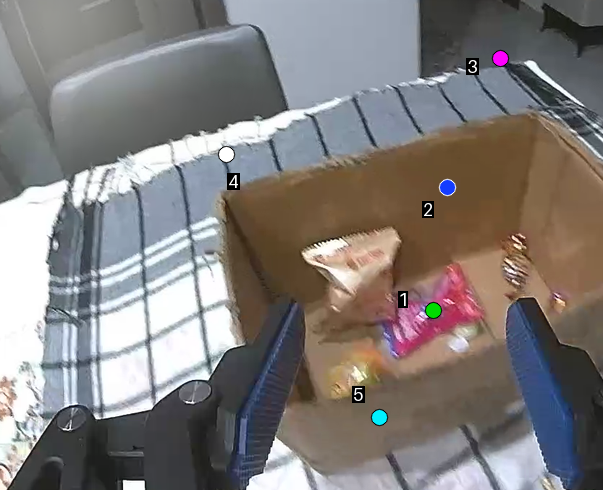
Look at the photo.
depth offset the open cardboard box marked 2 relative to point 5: 96 mm
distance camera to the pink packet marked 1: 325 mm
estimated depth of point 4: 557 mm
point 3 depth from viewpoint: 1912 mm
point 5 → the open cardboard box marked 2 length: 174 mm
